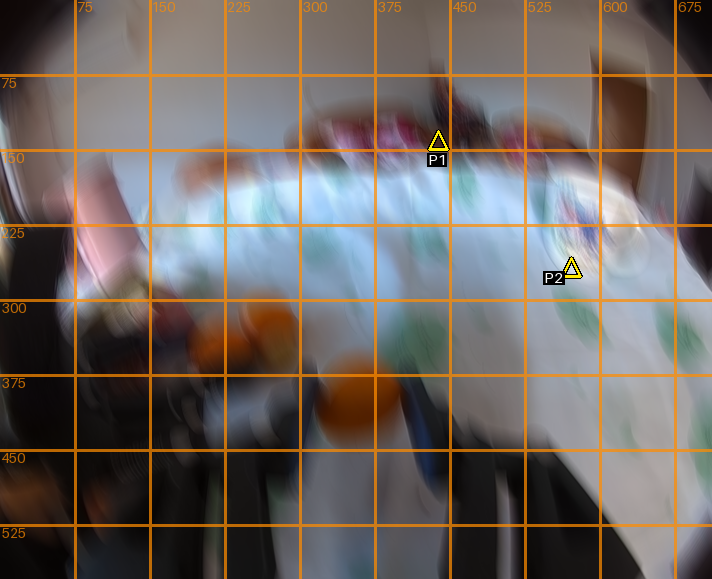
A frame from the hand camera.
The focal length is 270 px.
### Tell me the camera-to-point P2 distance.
22.2 centimeters

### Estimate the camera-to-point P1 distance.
284.8 centimeters

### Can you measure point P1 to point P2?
339.8 centimeters

